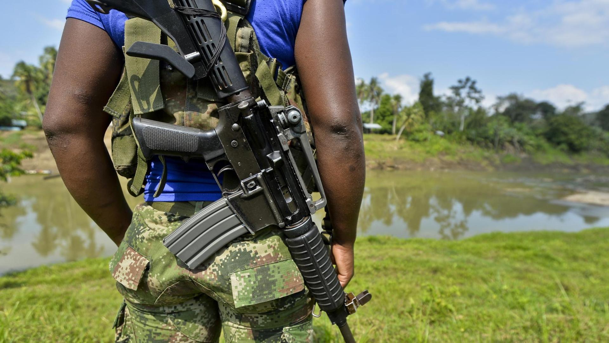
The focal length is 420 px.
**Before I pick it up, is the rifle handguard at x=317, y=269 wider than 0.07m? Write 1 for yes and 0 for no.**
0

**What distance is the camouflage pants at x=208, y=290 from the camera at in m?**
0.638m

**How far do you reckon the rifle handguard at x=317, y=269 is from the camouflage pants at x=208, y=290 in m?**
0.173m

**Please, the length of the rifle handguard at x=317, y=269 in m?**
0.179m

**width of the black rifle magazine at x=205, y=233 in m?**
0.064m

